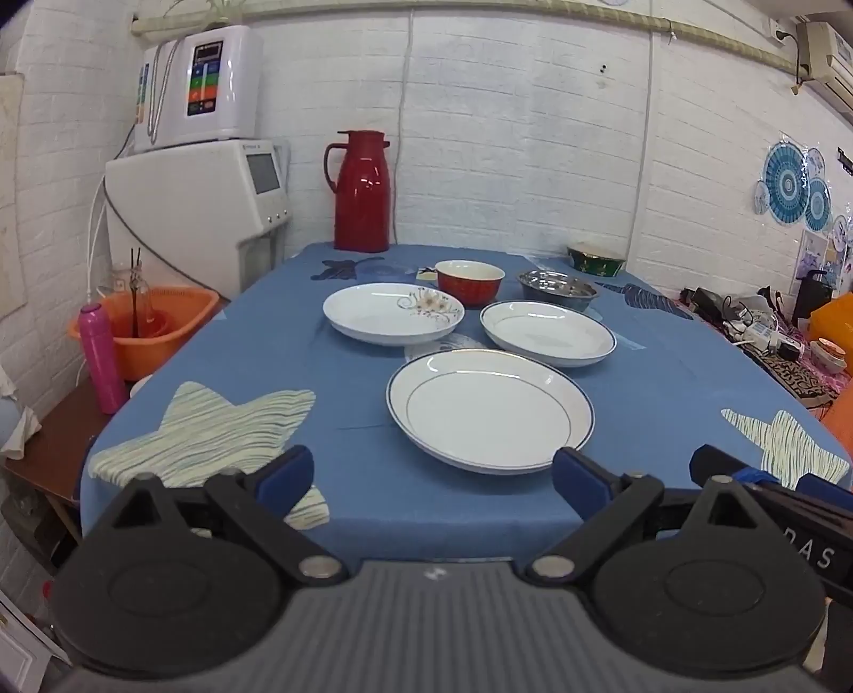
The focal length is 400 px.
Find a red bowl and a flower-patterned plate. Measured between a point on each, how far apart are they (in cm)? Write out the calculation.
Red bowl: at (469, 280), depth ≈ 56.3 cm
Flower-patterned plate: at (393, 312), depth ≈ 55.2 cm
Gap in the image plane ≈ 11.8 cm
Depth gap = 56.3 - 55.2 = 1.1 cm
Total distance = √(gap in the image plane² + depth gap²) = √(11.8² + 1.1²) = 11.9 cm
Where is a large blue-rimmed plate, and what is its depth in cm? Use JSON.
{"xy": [490, 409], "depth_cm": 35.7}
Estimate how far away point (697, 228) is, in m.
1.015
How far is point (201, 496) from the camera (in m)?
0.082
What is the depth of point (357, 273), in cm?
71.9
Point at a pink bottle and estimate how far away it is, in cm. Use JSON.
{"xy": [101, 357], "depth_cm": 49.7}
